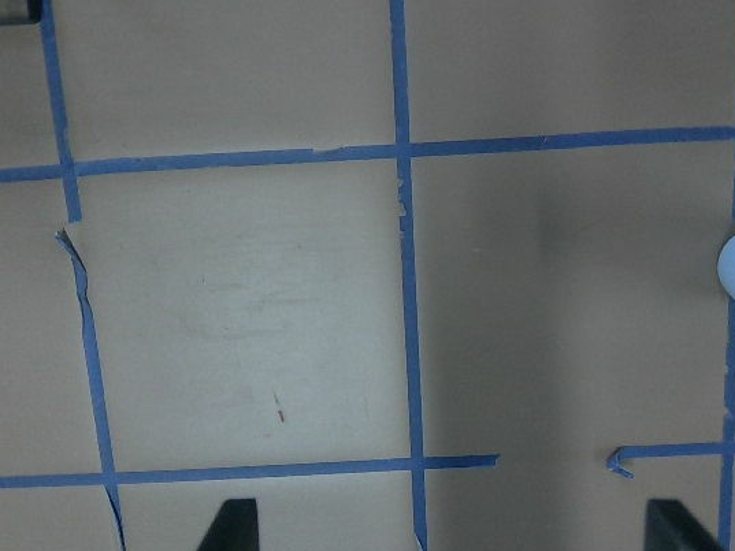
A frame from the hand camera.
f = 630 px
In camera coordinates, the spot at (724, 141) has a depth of 43.8 centimetres.
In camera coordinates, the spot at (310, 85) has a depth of 44.5 centimetres.
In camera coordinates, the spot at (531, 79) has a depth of 43.8 centimetres.
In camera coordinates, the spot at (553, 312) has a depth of 46.3 centimetres.
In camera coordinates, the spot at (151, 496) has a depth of 50.1 centimetres.
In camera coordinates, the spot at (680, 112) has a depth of 43.6 centimetres.
